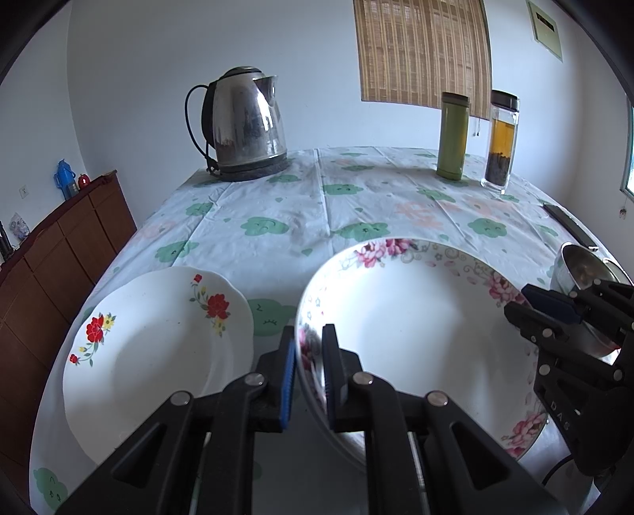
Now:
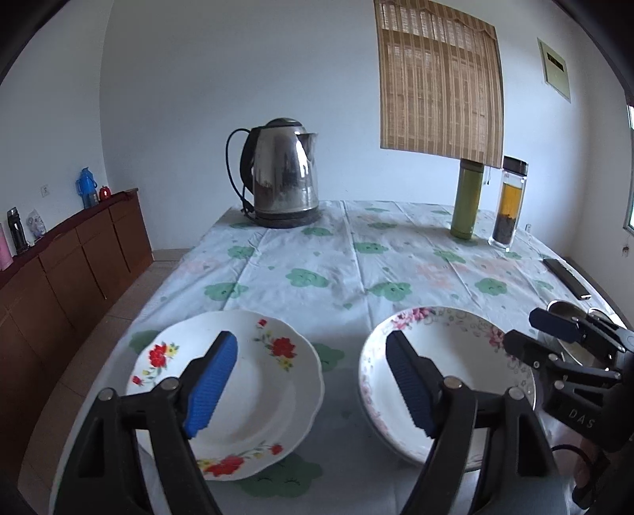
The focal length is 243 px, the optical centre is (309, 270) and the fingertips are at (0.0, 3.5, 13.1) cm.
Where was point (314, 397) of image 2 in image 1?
[244, 368]
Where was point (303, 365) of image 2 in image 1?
[236, 326]
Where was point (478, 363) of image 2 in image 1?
[478, 317]
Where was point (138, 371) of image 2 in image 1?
[75, 349]
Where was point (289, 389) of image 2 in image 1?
[219, 359]
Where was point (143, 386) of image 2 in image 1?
[79, 365]
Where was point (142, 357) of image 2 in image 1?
[79, 333]
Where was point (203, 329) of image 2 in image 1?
[139, 293]
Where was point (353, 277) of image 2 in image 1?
[317, 220]
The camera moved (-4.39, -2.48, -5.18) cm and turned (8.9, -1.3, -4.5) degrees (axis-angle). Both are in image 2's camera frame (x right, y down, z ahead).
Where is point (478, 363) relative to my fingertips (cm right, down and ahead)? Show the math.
In image 1: (478, 317)
Lens distortion: too large to triangulate
Depth ≈ 19.5 cm
Right of the camera ≈ 17.7 cm
Down from the camera ≈ 9.7 cm
From the fingertips = (right, down, depth) - fingertips = (17.7, 9.7, 19.5) - (0.0, 3.5, 13.1) = (17.7, 6.2, 6.4) cm
Would the fingertips close on that exact spot? no
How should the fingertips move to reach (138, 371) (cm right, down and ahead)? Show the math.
In image 1: (75, 349)
Lens distortion: too large to triangulate
Depth ≈ 17.2 cm
Right of the camera ≈ -16.2 cm
Down from the camera ≈ 9.5 cm
From the fingertips = (right, down, depth) - fingertips = (-16.2, 9.5, 17.2) - (0.0, 3.5, 13.1) = (-16.2, 6.0, 4.1) cm
Would the fingertips close on that exact spot? no
